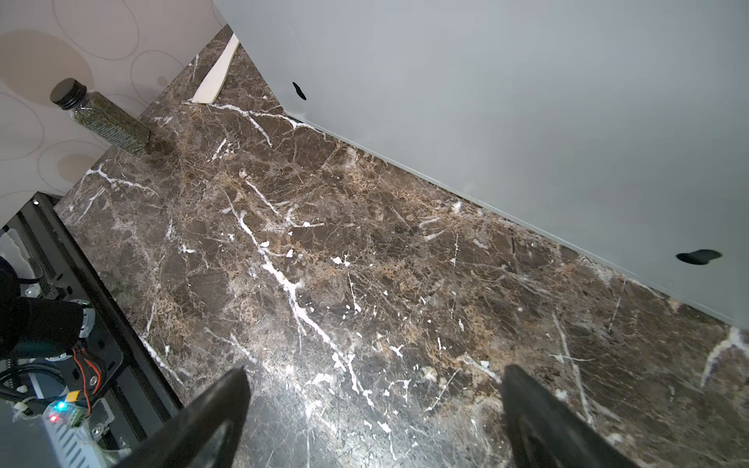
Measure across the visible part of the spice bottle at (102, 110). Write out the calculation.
True size ~ 5.1 cm
Opposite edges: (91, 130), (109, 100)
Size in pixels = sqrt((109 - 91)**2 + (130 - 100)**2) = 35 px
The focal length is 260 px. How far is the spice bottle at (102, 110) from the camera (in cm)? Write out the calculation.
Distance from the camera = focal length * true size / size in pixels = 260 * 5.1 / 35 = 37.9 cm
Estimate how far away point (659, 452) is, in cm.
19.6
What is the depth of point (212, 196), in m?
0.382
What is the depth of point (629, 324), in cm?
22.6
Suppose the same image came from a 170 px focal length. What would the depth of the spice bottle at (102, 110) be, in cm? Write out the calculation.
Distance from the camera = focal length * true size / size in pixels = 170 * 5.1 / 35 = 24.8 cm
